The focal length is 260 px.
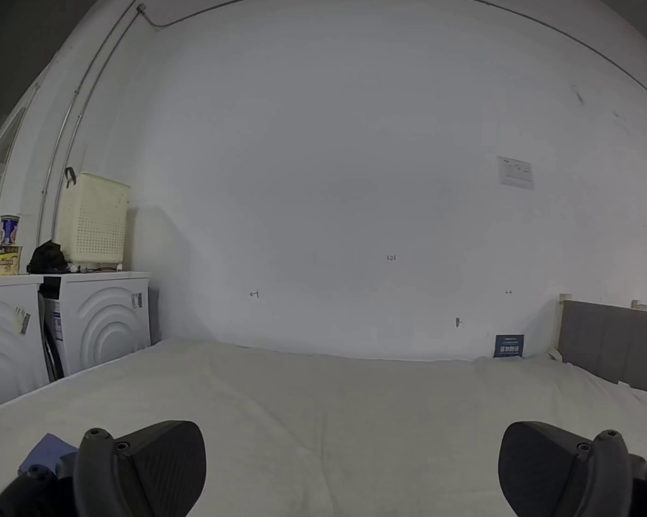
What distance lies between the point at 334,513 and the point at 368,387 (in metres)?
0.515

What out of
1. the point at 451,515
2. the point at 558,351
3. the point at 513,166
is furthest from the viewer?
the point at 513,166

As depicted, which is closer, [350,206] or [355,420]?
[355,420]

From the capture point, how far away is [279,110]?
1319mm

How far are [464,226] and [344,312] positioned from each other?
0.702m

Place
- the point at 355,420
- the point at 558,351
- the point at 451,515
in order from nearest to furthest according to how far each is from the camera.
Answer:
the point at 451,515
the point at 355,420
the point at 558,351

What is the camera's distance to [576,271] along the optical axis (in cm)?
100.5

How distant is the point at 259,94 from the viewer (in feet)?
4.431

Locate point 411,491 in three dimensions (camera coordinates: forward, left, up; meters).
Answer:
(0.301, -0.139, -0.383)

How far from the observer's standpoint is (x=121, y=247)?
1.255m

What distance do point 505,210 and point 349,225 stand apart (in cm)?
79.5

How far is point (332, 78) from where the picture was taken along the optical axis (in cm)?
128.8

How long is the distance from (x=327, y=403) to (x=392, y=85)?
1.518 m

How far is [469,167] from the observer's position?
3.761 ft

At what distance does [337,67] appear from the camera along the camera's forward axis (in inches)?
50.77

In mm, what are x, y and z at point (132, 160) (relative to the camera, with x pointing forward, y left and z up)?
(1490, 1338, 731)

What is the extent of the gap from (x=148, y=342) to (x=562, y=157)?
2.564 meters

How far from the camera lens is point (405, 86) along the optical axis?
122.3 centimetres

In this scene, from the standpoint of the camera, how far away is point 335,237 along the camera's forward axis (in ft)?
3.995

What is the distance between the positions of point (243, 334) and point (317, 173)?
34.22 inches

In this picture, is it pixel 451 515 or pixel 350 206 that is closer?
pixel 451 515

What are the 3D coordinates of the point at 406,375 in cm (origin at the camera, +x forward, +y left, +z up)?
(86.7, -30.2, -42.4)

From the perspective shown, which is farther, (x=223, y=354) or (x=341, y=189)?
(x=341, y=189)
